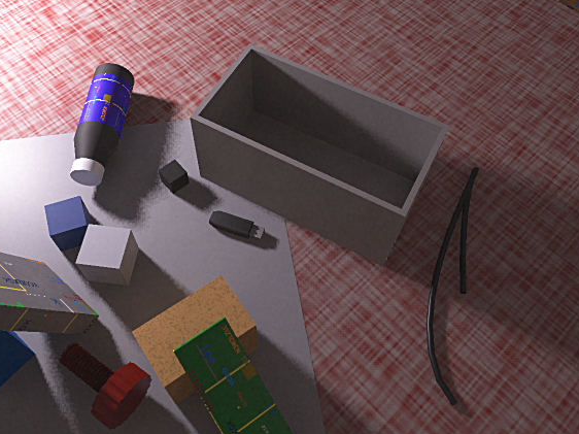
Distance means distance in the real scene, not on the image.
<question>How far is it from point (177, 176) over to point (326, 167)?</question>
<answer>Around 15.1 centimetres</answer>
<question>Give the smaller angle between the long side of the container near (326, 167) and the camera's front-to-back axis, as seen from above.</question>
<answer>Around 66 degrees</answer>
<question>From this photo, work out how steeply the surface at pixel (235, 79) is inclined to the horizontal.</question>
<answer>Around 90 degrees</answer>
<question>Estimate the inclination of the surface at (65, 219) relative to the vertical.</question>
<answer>Around 90 degrees</answer>
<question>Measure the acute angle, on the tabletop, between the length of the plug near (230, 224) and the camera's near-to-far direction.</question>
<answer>Around 75 degrees</answer>
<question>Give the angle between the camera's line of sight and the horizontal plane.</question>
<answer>Around 61 degrees</answer>
